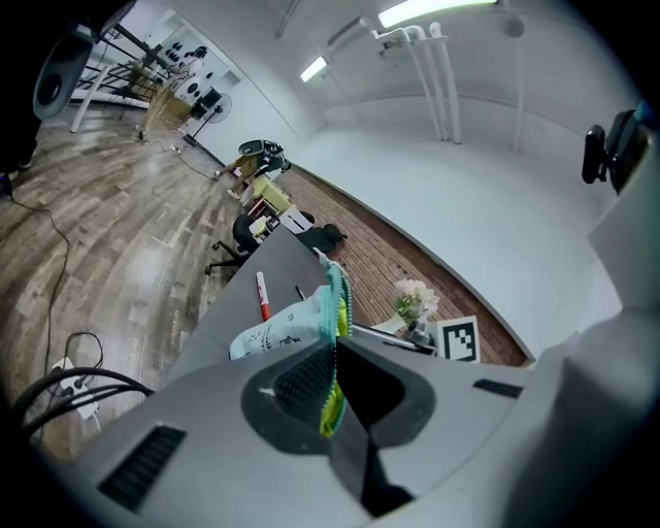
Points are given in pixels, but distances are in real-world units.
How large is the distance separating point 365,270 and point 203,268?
55.40 inches

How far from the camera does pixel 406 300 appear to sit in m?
0.493

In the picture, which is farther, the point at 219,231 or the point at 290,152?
the point at 290,152

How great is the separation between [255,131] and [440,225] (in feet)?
15.319

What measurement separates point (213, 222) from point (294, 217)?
102.6 cm

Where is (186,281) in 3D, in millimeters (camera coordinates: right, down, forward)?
(-1038, 137, 879)

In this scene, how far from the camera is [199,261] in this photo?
1.102 meters

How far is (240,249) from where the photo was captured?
130.8cm

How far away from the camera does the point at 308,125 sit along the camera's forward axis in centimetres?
352.6

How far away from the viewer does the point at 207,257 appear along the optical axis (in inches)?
47.73

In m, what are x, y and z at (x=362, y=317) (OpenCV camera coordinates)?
(0.207, 0.360, 0.972)

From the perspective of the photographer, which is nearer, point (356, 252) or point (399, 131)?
point (356, 252)

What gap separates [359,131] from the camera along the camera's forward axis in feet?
8.295

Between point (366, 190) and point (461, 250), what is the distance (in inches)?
46.05

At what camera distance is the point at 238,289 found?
0.297 metres

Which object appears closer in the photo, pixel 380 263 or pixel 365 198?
pixel 380 263

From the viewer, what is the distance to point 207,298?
0.958 meters
